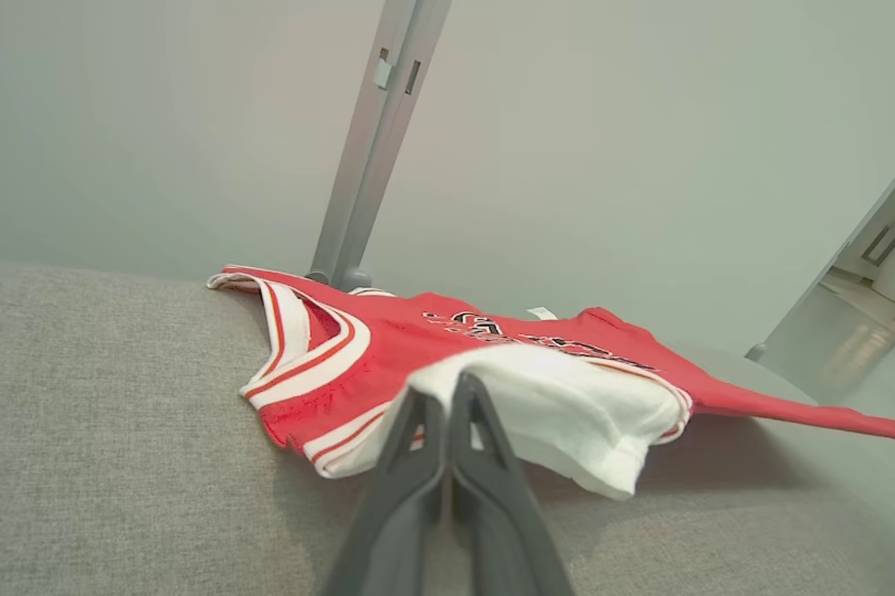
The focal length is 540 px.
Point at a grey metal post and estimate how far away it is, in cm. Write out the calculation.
Location: (372, 125)
Edge pixels: (351, 119), (403, 137)
Apparent span = √((403 - 351)² + (137 - 119)²) = 55 px
Actual span ≈ 6.5 cm
Distance from the camera = focal length · actual span / apparent span = 540 · 6.5 / 55 = 63.8 cm
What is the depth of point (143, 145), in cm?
52.1
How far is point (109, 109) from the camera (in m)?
0.493
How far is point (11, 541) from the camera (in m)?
0.164
